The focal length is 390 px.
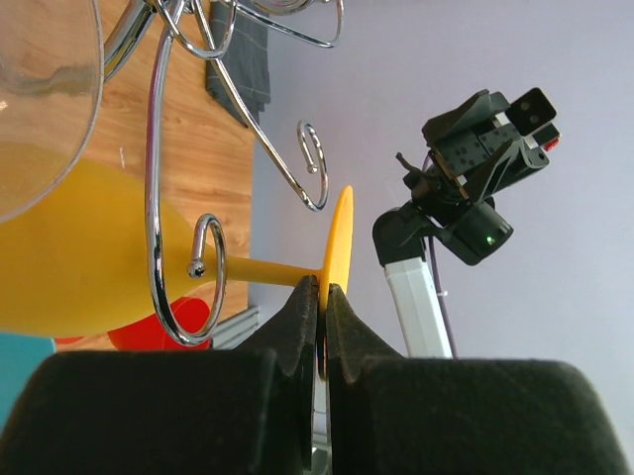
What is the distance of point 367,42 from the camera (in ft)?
2.73

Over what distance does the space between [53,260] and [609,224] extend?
2.847 ft

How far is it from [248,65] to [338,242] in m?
0.71

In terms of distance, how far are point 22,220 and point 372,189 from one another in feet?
2.48

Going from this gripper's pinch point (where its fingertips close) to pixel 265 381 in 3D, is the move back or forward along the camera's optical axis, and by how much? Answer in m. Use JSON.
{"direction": "back", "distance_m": 0.114}

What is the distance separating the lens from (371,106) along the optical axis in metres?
0.84

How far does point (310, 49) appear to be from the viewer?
865 mm

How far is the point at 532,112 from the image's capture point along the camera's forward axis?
41.6 centimetres

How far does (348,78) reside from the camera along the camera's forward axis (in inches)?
33.33

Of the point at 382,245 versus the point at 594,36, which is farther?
the point at 594,36

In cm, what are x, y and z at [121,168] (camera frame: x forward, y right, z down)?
(51.0, -26.8, -9.6)

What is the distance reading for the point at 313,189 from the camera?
0.89 meters

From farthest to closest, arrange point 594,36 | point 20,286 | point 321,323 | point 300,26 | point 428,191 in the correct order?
1. point 300,26
2. point 594,36
3. point 428,191
4. point 20,286
5. point 321,323

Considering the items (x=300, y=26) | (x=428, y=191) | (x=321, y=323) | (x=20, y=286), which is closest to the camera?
(x=321, y=323)

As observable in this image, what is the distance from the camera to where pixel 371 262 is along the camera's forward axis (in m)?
0.86

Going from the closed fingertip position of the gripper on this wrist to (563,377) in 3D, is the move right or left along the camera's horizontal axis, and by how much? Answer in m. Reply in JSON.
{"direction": "right", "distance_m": 0.022}

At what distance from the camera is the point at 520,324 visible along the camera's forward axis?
2.557 ft

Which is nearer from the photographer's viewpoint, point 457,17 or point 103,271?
point 103,271

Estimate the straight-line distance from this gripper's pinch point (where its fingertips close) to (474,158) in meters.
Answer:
0.30

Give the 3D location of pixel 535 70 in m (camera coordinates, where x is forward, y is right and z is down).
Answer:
(0.742, 0.412, -0.331)

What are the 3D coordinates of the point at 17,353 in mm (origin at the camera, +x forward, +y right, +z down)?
(260, -208, 77)

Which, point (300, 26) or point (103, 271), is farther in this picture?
point (300, 26)

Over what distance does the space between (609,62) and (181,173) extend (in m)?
0.80

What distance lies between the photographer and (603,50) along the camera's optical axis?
0.71 meters

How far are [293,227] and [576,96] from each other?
2.053 feet

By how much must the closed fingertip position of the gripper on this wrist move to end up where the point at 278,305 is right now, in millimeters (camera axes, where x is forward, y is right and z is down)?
(792, -106, 138)

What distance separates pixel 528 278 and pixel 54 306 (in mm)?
813
